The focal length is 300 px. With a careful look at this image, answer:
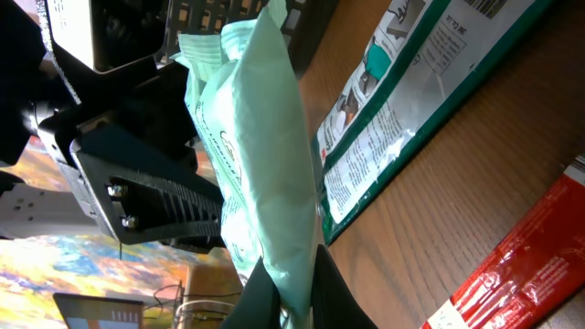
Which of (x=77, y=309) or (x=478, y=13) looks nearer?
(x=478, y=13)

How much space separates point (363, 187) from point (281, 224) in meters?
0.186

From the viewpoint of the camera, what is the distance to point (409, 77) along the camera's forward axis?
212 mm

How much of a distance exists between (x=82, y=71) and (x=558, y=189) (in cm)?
22.7

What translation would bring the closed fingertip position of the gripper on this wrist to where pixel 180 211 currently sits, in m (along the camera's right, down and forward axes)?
(-0.052, -0.011, 0.048)

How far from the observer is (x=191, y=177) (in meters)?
0.130

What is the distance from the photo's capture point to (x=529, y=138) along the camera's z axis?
143 mm

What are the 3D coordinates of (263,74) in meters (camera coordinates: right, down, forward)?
(-0.006, -0.022, 0.073)

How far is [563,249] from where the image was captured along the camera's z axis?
117mm

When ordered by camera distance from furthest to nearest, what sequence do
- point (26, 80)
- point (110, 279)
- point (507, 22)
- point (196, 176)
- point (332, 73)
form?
point (110, 279), point (332, 73), point (26, 80), point (507, 22), point (196, 176)

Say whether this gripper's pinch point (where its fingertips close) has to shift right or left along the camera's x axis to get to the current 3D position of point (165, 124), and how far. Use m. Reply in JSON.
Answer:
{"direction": "left", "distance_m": 0.073}

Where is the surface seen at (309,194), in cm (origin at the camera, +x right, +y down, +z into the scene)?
(0.5, 0.8, 7.5)

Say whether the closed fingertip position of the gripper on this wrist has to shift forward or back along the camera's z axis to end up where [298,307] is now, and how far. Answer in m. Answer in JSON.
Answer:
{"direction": "back", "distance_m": 0.022}

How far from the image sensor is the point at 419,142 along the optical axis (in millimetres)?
202

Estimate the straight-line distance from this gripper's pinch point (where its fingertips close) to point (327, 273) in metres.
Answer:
0.023

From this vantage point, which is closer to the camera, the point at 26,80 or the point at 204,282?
the point at 26,80

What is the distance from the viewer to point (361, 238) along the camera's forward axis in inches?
10.02

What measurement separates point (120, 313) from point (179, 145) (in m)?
1.648

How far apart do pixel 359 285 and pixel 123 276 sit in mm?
1794

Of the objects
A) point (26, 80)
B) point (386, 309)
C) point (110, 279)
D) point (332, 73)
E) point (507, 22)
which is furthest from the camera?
point (110, 279)

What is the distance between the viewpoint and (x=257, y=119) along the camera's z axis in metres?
0.072

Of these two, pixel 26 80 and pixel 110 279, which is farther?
pixel 110 279

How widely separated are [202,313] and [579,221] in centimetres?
146.1

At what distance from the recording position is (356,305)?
2.44 inches

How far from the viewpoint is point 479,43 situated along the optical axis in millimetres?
164

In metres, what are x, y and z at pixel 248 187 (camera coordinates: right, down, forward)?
(-0.010, 0.006, 0.072)

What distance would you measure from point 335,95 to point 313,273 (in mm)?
305
